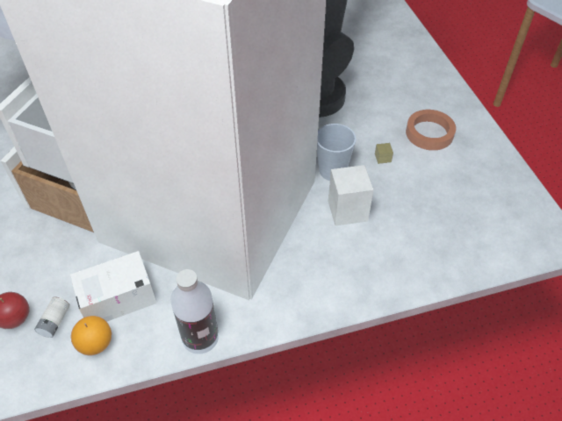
Input: Determine whether point (98, 103) is positioned at a distance of less than 37 cm from the camera. Yes or no?
Output: no
Input: Is the cube at (384, 153) more than 300 cm from where the picture was taken? Yes or no?
Output: no
Input: What's the length of the vector from point (212, 257) to point (428, 370)? Answer in cm.
Output: 93.1 cm
Input: From this vantage point, how far off is the bottle at (194, 313)? Answer in cm.
Output: 89.4 cm
Input: does the box at (349, 195) sit closer to the lens than point (428, 370) does
Yes or no?
Output: yes
Input: Does point (195, 283) appear deeper in the image than point (48, 125)? Yes or no?
Output: no
